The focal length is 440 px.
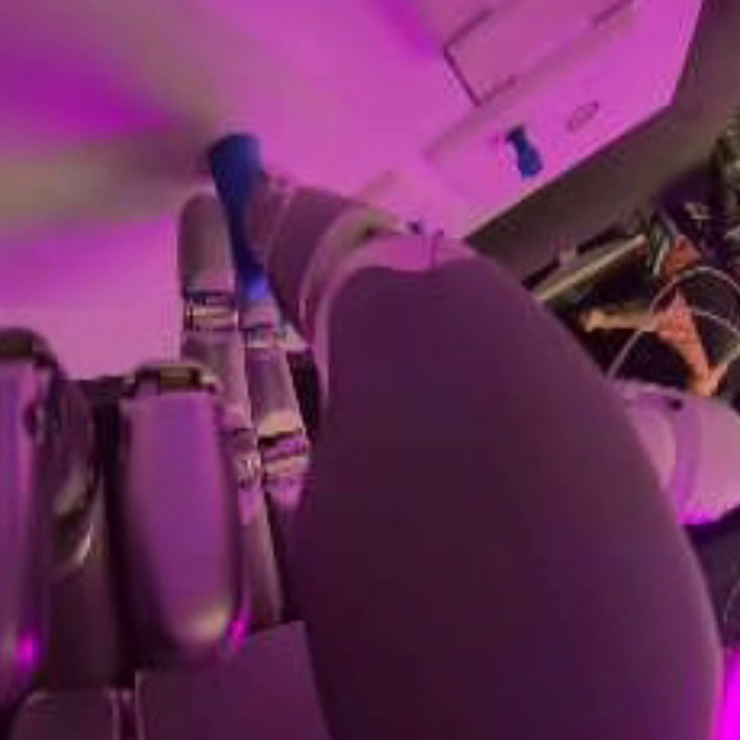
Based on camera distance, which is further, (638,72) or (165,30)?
(638,72)

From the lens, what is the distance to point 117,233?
5.70 inches

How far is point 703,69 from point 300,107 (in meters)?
0.306

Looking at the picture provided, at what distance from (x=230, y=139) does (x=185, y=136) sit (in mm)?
15

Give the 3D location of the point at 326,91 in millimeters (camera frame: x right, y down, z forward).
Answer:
(-14, -76, 135)

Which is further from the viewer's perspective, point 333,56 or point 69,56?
point 333,56

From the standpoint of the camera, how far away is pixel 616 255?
5.013 feet

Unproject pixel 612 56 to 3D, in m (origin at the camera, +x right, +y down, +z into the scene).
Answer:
(0.124, -0.126, 0.176)

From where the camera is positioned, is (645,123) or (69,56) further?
(645,123)

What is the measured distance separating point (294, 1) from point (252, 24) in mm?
12

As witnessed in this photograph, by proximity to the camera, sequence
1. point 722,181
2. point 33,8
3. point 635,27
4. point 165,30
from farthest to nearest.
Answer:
point 722,181, point 635,27, point 165,30, point 33,8

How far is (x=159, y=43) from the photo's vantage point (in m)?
0.089

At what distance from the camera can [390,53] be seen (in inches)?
5.13

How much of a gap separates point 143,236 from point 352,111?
9.2 cm

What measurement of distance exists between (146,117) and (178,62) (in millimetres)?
19

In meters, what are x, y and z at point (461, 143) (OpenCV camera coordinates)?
(0.045, -0.087, 0.194)

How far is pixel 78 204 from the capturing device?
0.393ft

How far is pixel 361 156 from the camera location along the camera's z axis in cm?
18.0

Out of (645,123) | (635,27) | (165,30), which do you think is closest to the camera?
(165,30)

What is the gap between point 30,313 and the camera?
15.3 centimetres

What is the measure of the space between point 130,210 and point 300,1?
3.37 inches

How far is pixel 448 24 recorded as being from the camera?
0.108 m

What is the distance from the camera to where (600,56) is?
170 mm
